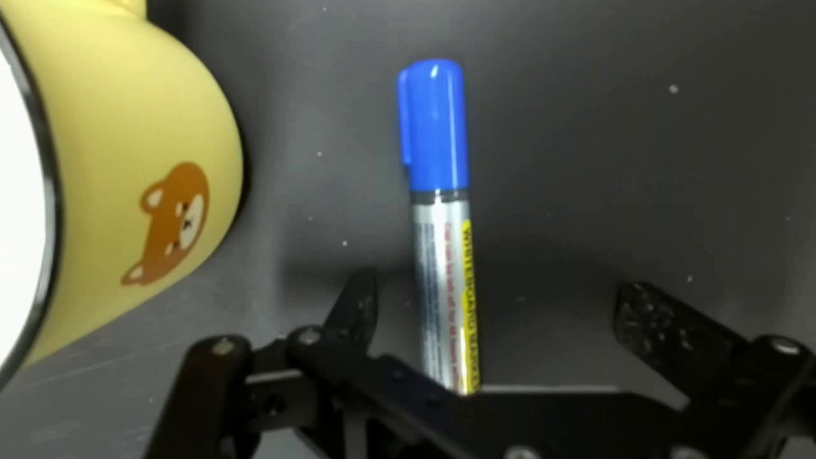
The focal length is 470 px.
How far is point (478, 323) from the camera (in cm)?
15.7
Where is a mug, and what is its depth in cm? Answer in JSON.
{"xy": [123, 167], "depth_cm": 8.4}
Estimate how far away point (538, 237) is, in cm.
15.0
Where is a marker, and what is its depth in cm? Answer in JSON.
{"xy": [431, 80], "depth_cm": 13.1}
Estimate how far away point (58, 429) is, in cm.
17.2
